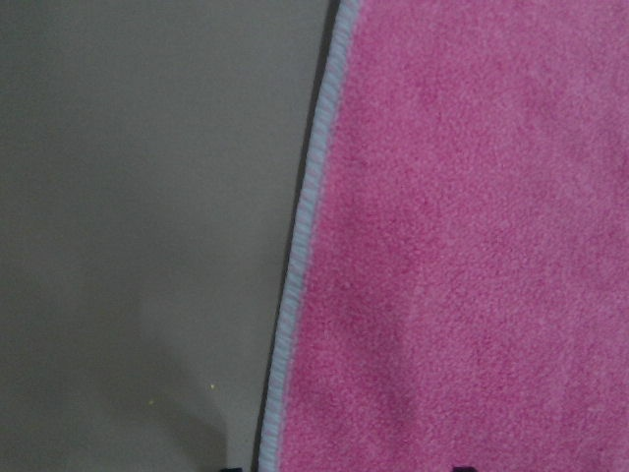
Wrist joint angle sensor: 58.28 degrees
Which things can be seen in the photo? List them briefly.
A cloth on a surface, and dark gripper tips
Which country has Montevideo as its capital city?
Uruguay
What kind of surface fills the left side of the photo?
A plain, smooth grey surface
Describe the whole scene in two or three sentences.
A soft pink cloth with a pale stitched border covers the right side of the view. To its left is a plain grey surface with a couple of tiny light specks near the bottom. Small dark tips, probably the gripper's, just show at the bottom edge.
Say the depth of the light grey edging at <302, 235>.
approx. 15.1 centimeters
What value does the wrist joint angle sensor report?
58.28 degrees
